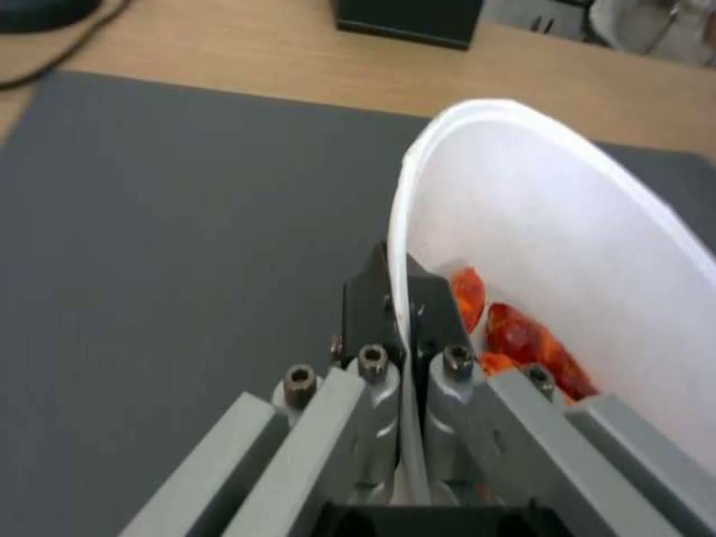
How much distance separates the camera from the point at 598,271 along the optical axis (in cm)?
20.8

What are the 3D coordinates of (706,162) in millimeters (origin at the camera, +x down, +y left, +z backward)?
(-117, -509, -520)

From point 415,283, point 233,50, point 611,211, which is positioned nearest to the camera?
point 415,283

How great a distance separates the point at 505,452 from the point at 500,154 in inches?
5.73

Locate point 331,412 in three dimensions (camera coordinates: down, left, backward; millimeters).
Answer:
(23, 5, -78)

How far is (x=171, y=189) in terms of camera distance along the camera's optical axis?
28.4 centimetres

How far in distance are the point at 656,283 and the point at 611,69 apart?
2.044 ft

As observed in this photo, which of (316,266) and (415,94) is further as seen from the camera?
(415,94)

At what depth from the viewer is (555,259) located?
21.4cm

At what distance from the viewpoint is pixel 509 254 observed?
0.711 ft

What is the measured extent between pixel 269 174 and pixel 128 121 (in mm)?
128

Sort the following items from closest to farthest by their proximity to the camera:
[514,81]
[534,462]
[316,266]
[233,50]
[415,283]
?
[534,462]
[415,283]
[316,266]
[233,50]
[514,81]

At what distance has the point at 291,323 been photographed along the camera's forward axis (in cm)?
24.6

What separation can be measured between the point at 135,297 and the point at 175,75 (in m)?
0.216

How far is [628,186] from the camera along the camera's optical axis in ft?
0.638

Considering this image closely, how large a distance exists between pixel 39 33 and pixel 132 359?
12.27 inches

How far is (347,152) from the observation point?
35.5 cm

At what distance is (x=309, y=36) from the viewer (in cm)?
47.2

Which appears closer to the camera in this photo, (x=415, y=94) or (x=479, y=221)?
(x=479, y=221)

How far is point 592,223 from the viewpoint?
203 millimetres

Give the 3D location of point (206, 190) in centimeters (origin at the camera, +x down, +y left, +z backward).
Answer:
(-4.8, 12.1, -29.1)

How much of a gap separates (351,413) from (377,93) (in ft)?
1.291

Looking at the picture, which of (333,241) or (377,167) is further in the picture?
(377,167)
